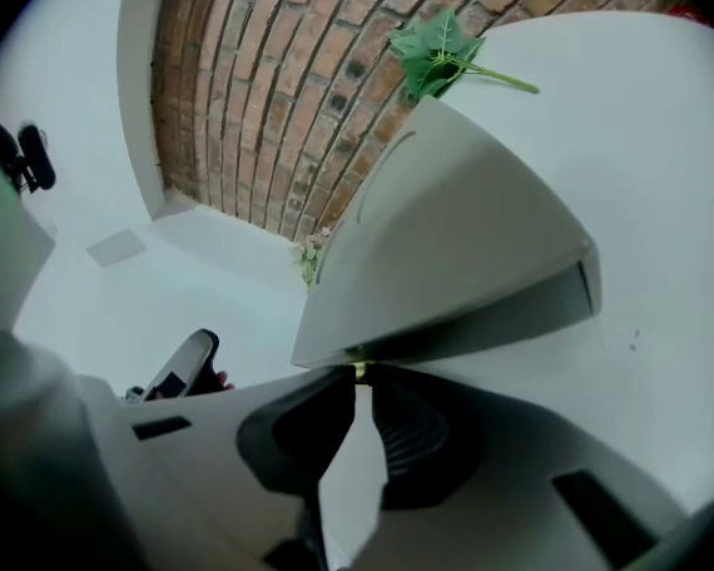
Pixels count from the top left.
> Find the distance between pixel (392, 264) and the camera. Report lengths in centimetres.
9.1 cm
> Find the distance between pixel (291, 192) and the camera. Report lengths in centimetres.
51.8 cm
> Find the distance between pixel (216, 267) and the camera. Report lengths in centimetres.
56.5 cm
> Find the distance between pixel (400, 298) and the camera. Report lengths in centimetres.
7.8 cm
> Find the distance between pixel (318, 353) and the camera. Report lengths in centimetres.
12.9 cm
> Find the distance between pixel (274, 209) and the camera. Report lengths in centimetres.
58.2 cm
